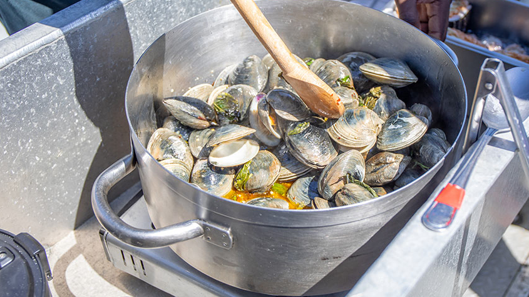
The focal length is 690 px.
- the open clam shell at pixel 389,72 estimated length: 7.6 centimetres
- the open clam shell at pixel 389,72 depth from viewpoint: 88.3 centimetres
